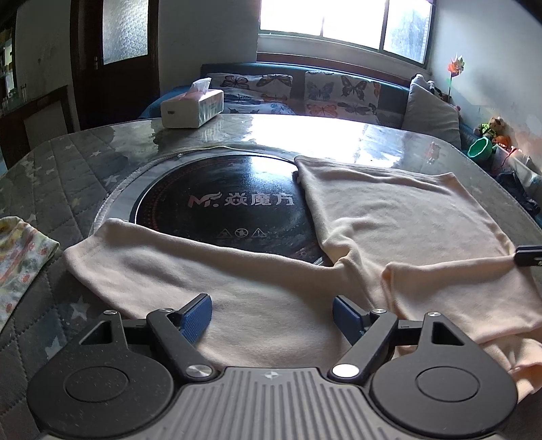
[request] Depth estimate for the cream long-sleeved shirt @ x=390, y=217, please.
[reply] 259 millimetres
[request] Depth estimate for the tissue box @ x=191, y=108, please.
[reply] 411 millimetres
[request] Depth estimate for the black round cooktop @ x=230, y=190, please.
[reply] 288 millimetres
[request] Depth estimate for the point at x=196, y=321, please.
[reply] 115 millimetres
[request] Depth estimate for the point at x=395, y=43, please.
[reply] 2072 millimetres
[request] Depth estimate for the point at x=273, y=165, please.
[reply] 338 millimetres
